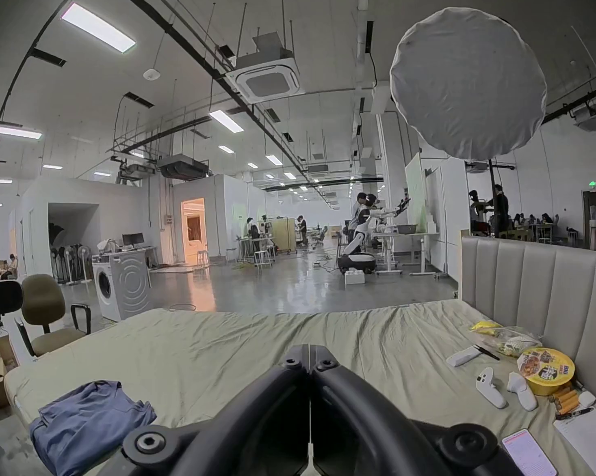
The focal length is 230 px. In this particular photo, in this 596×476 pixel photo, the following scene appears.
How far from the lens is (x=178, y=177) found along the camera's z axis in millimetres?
6886

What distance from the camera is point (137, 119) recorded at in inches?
223.88

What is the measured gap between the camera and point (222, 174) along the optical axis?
725.6 cm

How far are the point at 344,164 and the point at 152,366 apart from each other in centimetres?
766.8

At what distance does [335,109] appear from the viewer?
21.693 feet

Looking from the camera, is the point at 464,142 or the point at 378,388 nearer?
the point at 378,388

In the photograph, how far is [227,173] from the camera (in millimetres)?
7927

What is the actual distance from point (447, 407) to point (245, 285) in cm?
407.3

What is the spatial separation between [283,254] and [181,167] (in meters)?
4.244

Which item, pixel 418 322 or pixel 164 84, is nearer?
pixel 418 322

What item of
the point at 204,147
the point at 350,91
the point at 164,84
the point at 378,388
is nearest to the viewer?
the point at 378,388

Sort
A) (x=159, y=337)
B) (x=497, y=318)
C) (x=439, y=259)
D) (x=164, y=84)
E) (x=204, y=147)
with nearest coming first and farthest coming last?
(x=497, y=318)
(x=159, y=337)
(x=439, y=259)
(x=164, y=84)
(x=204, y=147)

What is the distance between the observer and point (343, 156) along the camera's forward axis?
24.510 feet

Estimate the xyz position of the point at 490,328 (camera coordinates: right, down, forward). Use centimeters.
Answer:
(71.1, 32.9, 60.8)

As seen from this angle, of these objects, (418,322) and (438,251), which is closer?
(418,322)

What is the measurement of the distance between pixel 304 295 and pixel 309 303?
39.2 centimetres

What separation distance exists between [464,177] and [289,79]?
2832 mm

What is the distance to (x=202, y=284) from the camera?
443.7 cm

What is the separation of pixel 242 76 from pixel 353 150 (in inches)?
205.37

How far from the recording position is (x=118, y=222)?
5734 mm

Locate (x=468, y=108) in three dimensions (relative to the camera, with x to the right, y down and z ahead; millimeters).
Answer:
(827, -661, 816)

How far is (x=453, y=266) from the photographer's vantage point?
2.784 meters

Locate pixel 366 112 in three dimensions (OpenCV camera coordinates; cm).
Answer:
(206.0, -392.2, 629.5)
